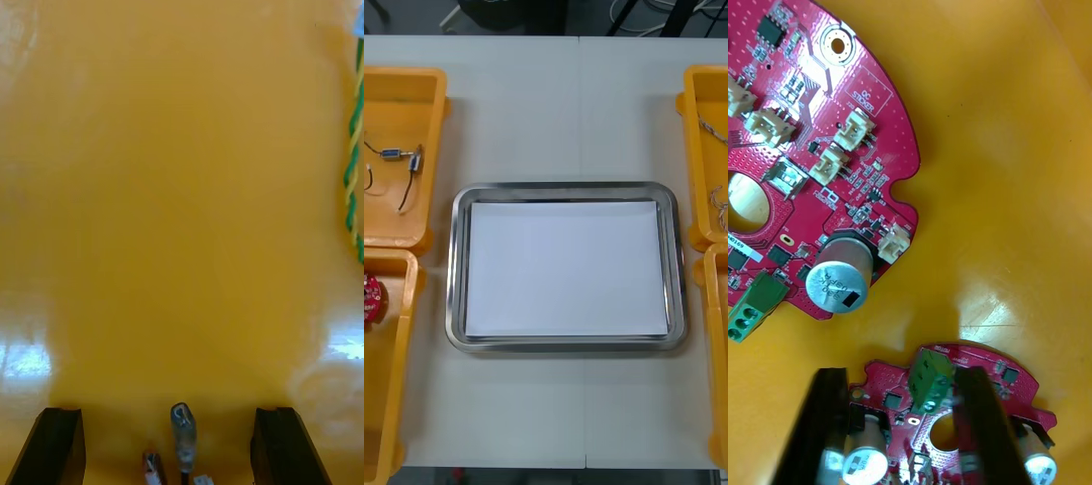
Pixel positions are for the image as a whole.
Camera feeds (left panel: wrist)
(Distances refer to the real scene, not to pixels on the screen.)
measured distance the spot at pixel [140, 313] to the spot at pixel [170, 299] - 0.8cm
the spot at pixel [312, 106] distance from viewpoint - 7.5cm
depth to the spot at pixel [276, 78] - 7.4cm
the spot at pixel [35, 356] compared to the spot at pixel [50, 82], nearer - the spot at pixel [50, 82]
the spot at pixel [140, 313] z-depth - 9.1cm
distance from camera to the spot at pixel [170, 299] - 9.0cm
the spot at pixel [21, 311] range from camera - 9.1cm
